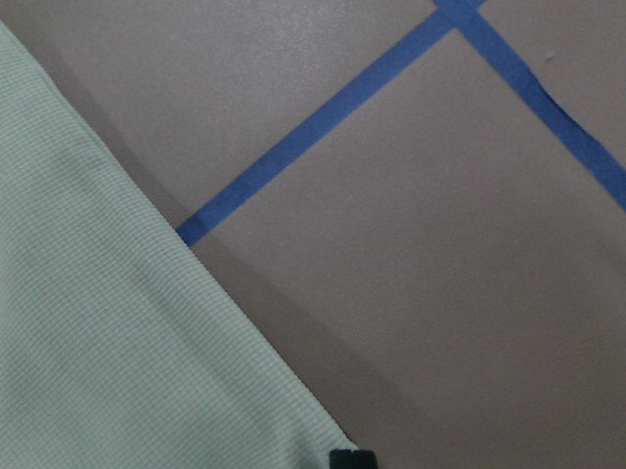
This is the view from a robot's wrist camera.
**Compute the depth of the surface at (573, 397) in camera coordinates. No need to be exact.**
The camera is 160 mm from the surface at (573, 397).

**Estimate how far from the lens the surface at (37, 290) is. No need to be exact.**
The surface at (37, 290) sits about 174 mm away.

**How far into the scene is the surface at (183, 362), counting from the camera? No need to be exact.**
It's roughly 167 mm from the lens.

**Report the point-to-point distance between the surface at (93, 345) and the surface at (111, 280). No need to be exact.**
Looks like 25 mm.

**What's the camera depth reading for the surface at (82, 138)? No need to be exact.**
Its depth is about 188 mm.

